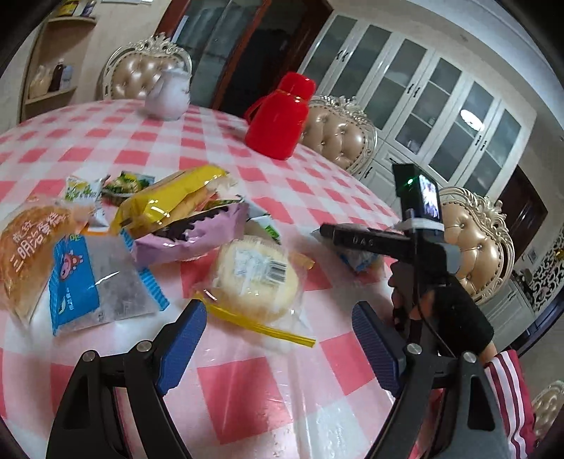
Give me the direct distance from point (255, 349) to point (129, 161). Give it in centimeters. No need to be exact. 33 centimeters
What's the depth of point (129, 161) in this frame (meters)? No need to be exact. 0.27 meters
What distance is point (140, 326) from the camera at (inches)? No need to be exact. 5 inches
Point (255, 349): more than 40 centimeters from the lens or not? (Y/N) N
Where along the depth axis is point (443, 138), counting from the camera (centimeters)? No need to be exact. 136 centimeters
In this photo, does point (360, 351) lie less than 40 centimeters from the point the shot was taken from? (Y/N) Y
